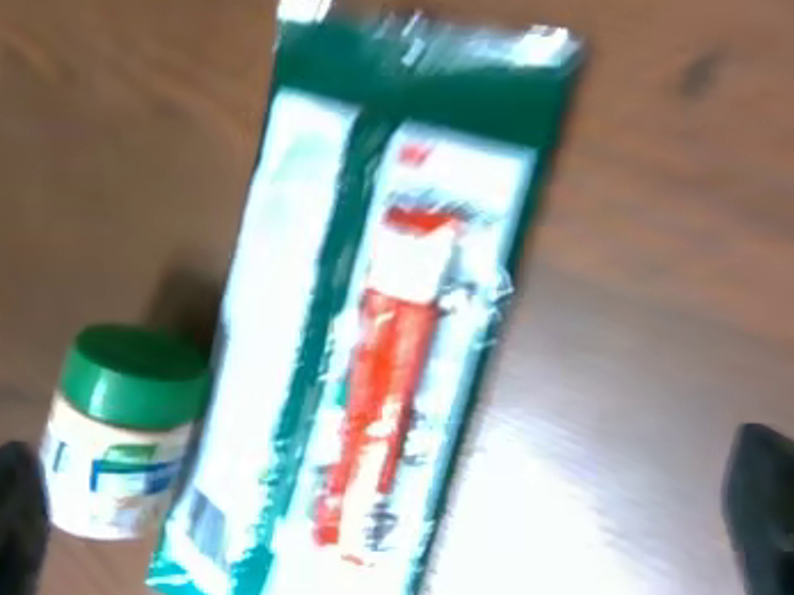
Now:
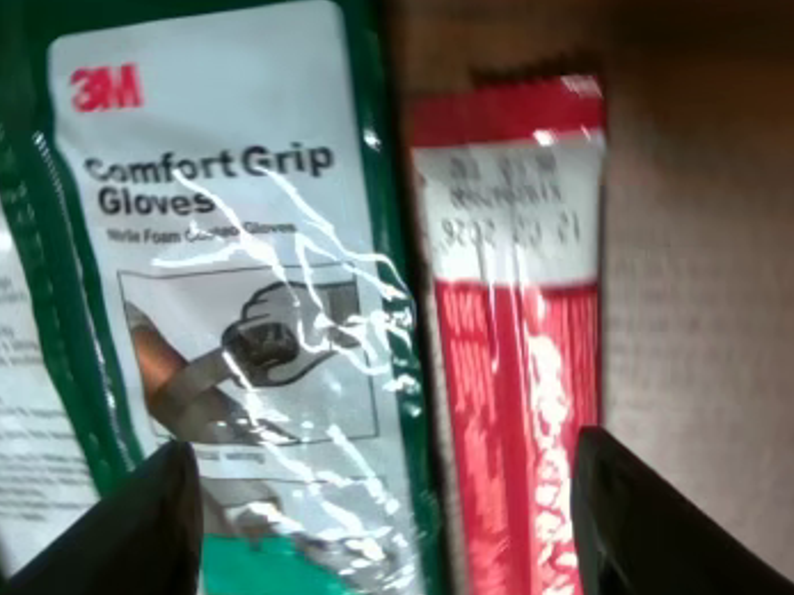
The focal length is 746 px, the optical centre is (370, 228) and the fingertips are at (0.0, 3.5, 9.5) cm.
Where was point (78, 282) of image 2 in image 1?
[352, 235]
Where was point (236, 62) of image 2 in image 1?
[473, 167]
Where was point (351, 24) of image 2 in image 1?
[529, 170]
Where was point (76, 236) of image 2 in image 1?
[362, 213]
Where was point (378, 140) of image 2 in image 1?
[517, 224]
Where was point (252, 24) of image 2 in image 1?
[488, 154]
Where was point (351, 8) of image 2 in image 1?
[532, 163]
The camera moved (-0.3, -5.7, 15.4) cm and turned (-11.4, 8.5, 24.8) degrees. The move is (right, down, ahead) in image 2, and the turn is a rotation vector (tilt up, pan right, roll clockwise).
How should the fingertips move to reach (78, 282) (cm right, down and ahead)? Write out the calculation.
Match in image 1: (352, 235)
Lens distortion: small
Without the rotation = (352, 235) rotated by (11.4, -8.5, -24.8) degrees = (214, 120)
Shift in y = 120 - 282 = -162 px
Pixels from centre = 120 - 228 = -108 px
Depth = (focal length * move down - pixels from centre * move ahead) / shift = (746 * (-5.7) - (-108) * 15.4) / (-162) = (-4252.2 - (-1663.2)) / (-162) = -2589 / (-162) = 16.0 cm
Right of the camera = (x - centre x) * depth / focal length = (78 - 370) * 16.0 / 746 = -6.3 cm
Down from the camera = (y - centre y) * depth / focal length = (282 - 228) * 16.0 / 746 = 1.2 cm
From the fingertips = (right, down, depth) - fingertips = (-6.3, 1.2, 16.0) - (0.0, 3.5, 9.5) = (-6.3, -2.3, 6.5) cm
Would the fingertips close on that exact spot? no
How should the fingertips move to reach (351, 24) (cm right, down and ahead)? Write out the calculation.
Match in image 1: (529, 170)
Lens distortion: small
Without the rotation = (529, 170) rotated by (11.4, -8.5, -24.8) degrees = (351, -17)
Shift in y = -17 - 24 = -41 px
Pixels from centre = -17 - 228 = -245 px
Depth = (focal length * move down - pixels from centre * move ahead) / shift = (746 * (-5.7) - (-245) * 15.4) / (-41) = (-4252.2 - (-3773)) / (-41) = -479.2 / (-41) = 11.7 cm
Right of the camera = (x - centre x) * depth / focal length = (351 - 370) * 11.7 / 746 = -0.3 cm
Down from the camera = (y - centre y) * depth / focal length = (24 - 228) * 11.7 / 746 = -3.2 cm
From the fingertips = (right, down, depth) - fingertips = (-0.3, -3.2, 11.7) - (0.0, 3.5, 9.5) = (-0.3, -6.7, 2.2) cm
Would the fingertips close on that exact spot? no
